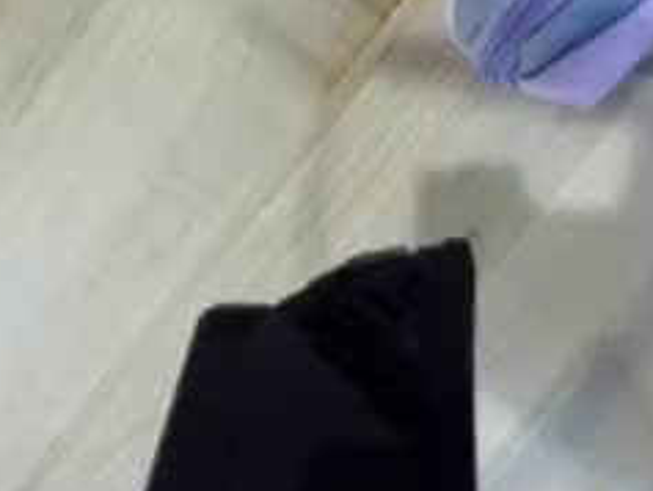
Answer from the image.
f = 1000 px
> Is the spot at pixel <640, 291> more than 290 mm from where the picture was taken?
1: Yes 2: No
1
> What depth would a depth sensor at the camera report for the spot at pixel <26, 255>?
1: 427 mm 2: 753 mm 3: 1328 mm 4: 2342 mm
1
> distance the spot at pixel <42, 153> and the spot at pixel <95, 219>
1: 34 mm 2: 23 mm
1
> Report the depth value at the spot at pixel <42, 153>.
1: 754 mm 2: 234 mm 3: 1354 mm 4: 420 mm
4
> Estimate depth: the spot at pixel <95, 219>.
1: 418 mm 2: 770 mm 3: 1419 mm
1
